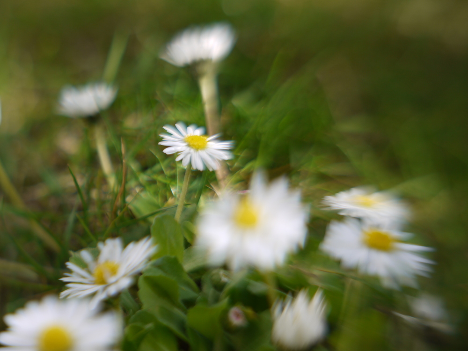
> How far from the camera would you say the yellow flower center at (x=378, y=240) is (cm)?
The yellow flower center at (x=378, y=240) sits about 8.2 centimetres away.
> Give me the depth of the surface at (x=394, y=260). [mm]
Depth: 80 millimetres.
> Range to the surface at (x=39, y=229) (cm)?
11.5 centimetres, roughly.
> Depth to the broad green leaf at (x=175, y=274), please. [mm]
Roughly 81 millimetres.
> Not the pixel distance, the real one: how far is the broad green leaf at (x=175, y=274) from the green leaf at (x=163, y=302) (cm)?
About 0.6 centimetres.
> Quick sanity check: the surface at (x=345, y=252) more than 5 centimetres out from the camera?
yes
